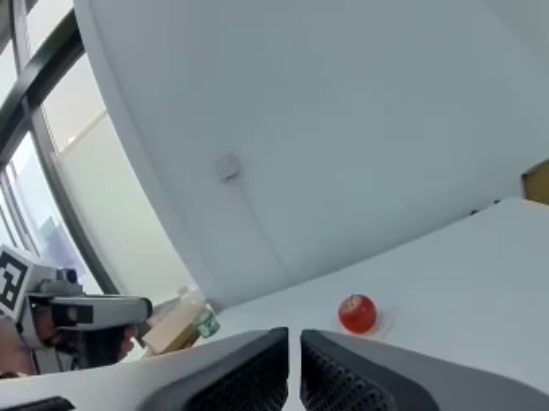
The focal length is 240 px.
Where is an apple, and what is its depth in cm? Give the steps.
Position in the image: (357, 313)
Opposite edges: (337, 314), (378, 314)
Apparent size = 378 - 337 = 41 px
True size ~ 8.1 cm
Depth = focal length * true size / apparent size = 240 * 8.1 / 41 = 47.4 cm
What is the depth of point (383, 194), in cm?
84.0
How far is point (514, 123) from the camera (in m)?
0.741
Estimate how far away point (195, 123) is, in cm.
83.9
